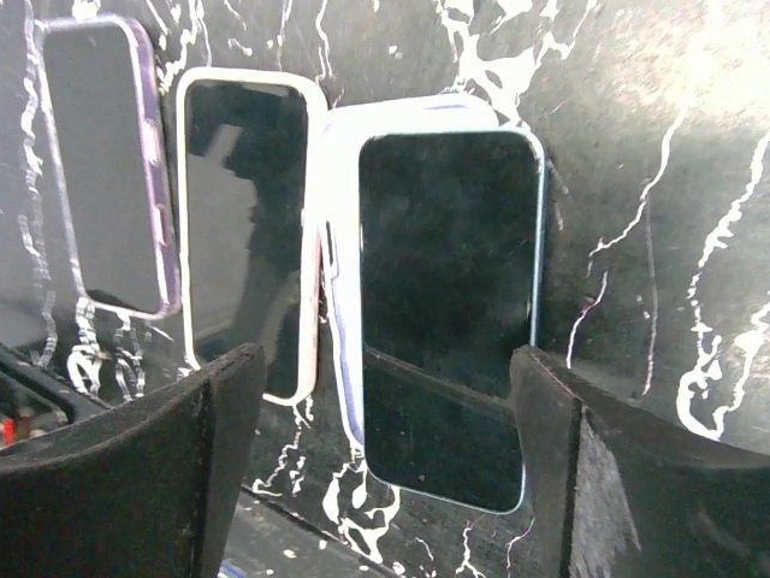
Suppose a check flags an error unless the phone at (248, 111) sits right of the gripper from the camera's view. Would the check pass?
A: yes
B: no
B
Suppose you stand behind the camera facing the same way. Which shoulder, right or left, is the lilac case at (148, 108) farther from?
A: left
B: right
B
